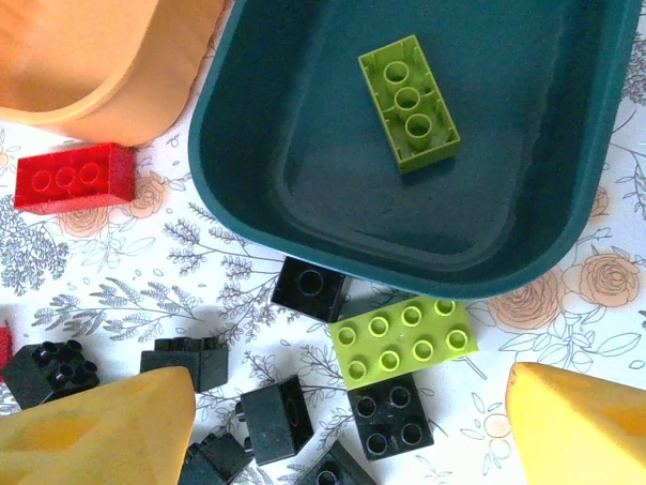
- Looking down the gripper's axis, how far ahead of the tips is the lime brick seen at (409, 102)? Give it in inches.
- 6.1 in
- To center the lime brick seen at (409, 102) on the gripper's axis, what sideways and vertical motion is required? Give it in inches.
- right 1.3 in, up 1.5 in
